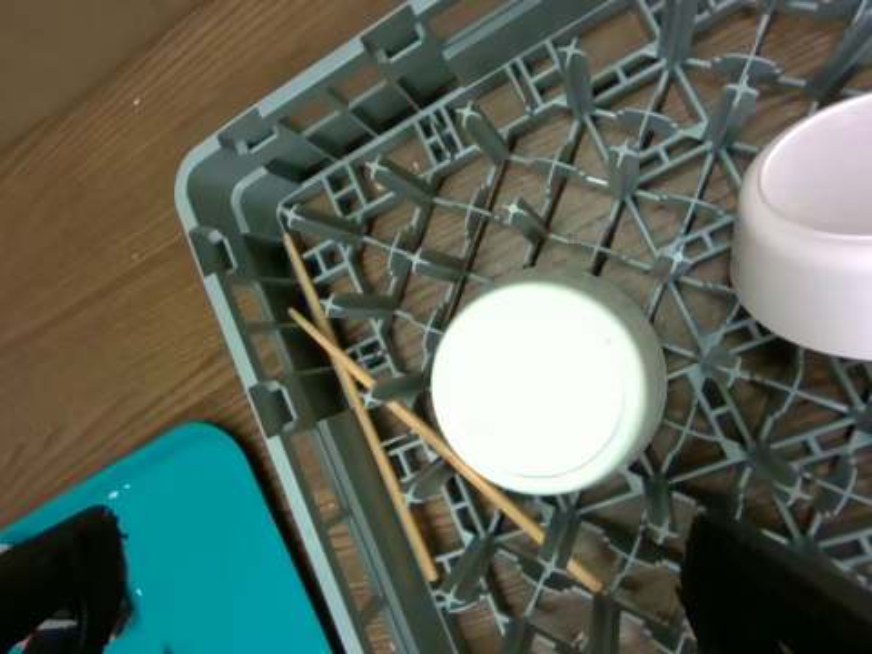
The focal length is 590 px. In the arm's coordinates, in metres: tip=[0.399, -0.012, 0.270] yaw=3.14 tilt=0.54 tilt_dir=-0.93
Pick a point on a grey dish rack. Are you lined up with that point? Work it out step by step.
Grey dish rack: pixel (525, 133)
Spot straight below the gripper: (539, 402)
Offset right in the image ≈ -0.020 m
Offset up in the image ≈ 0.151 m
Image right, in the arm's axes = (cos(yaw), sin(yaw)) = (cos(3.14), sin(3.14)) = (-1.000, 0.002)
Image up, in the arm's axes = (-sin(yaw), cos(yaw)) = (-0.002, -1.000)
Move = offset right × image right + offset up × image up = -0.020 × (-1.000, 0.002) + 0.151 × (-0.002, -1.000) = (0.020, -0.151) m
Goal = tip + move = (0.399, -0.012) + (0.020, -0.151) = (0.419, -0.163) m
Distance to move = √(0.020² + (-0.151)²) = 0.152 m
Lined up (within 0.02 m)? 0.152 ≥ 0.02, so no
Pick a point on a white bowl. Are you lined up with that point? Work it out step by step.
White bowl: pixel (862, 229)
Spot straight below the gripper: (539, 402)
Offset right in the image ≈ 0.115 m
Offset up in the image ≈ 0.069 m
Image right, in the arm's axes = (cos(yaw), sin(yaw)) = (cos(3.14), sin(3.14)) = (-1.000, 0.002)
Image up, in the arm's axes = (-sin(yaw), cos(yaw)) = (-0.002, -1.000)
Move = offset right × image right + offset up × image up = 0.115 × (-1.000, 0.002) + 0.069 × (-0.002, -1.000) = (-0.115, -0.069) m
Goal = tip + move = (0.399, -0.012) + (-0.115, -0.069) = (0.284, -0.081) m
Distance to move = √((-0.115)² + (-0.069)²) = 0.134 m
Lined up (within 0.02 m)? 0.134 ≥ 0.02, so no
